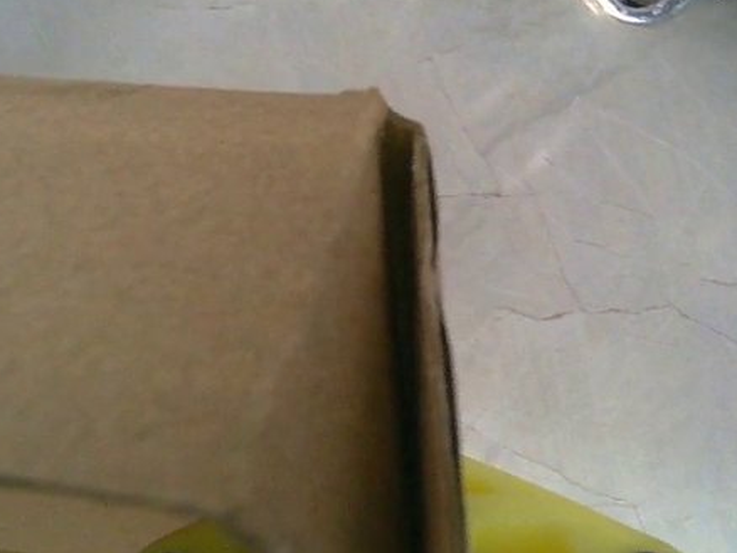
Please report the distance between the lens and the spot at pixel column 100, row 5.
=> approximately 24.4 centimeters
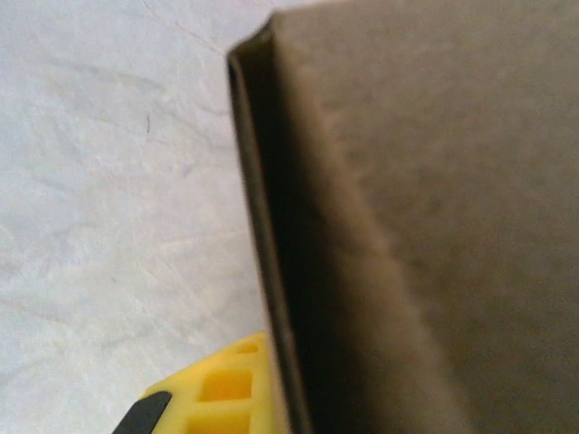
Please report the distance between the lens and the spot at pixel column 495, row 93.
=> approximately 15.7 centimeters
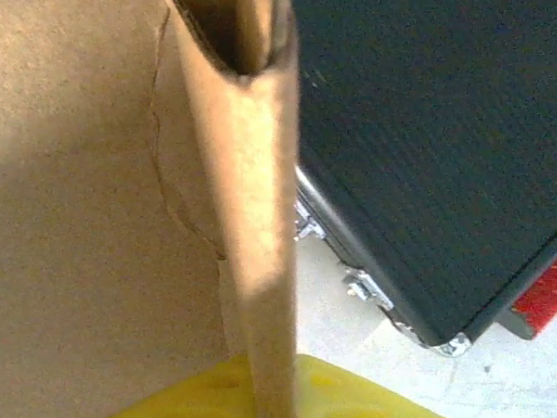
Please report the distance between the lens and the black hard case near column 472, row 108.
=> approximately 24.9 centimeters
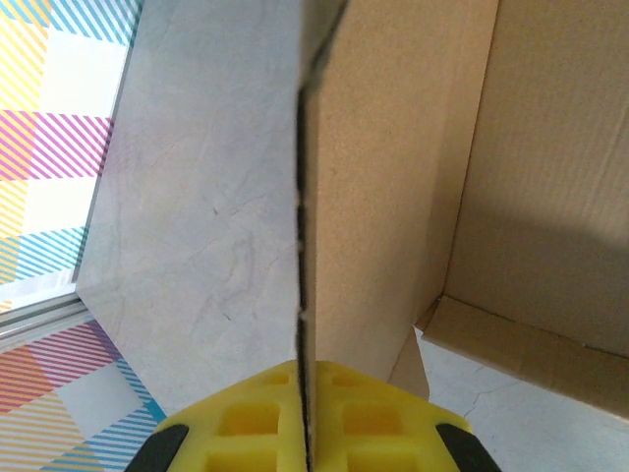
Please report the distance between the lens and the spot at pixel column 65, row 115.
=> approximately 42.0 centimeters
